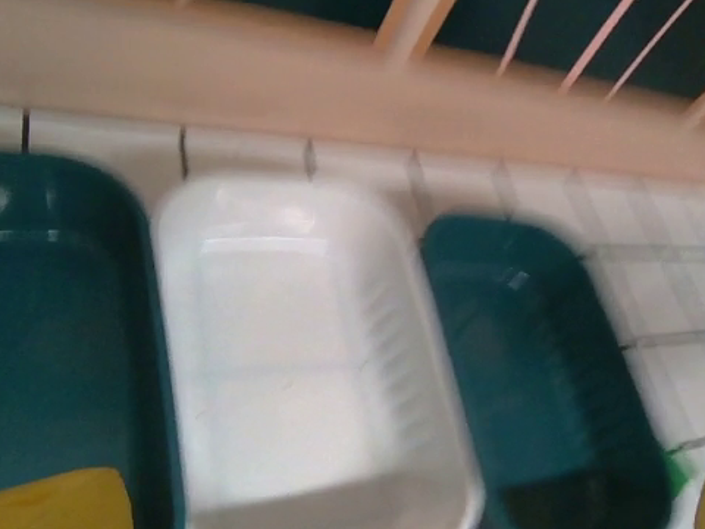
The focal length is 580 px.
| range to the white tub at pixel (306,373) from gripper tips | 30 centimeters |
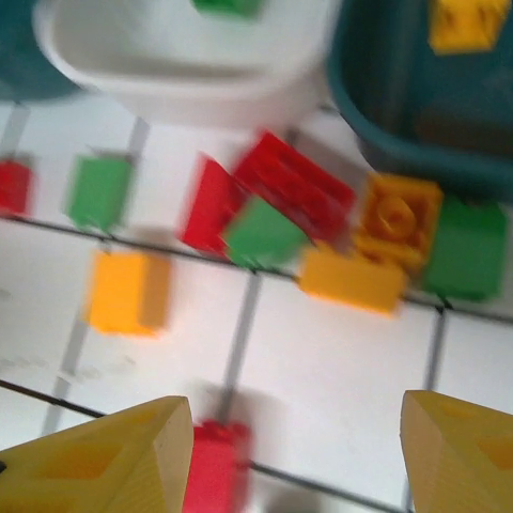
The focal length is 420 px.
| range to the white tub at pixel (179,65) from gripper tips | 25 centimeters |
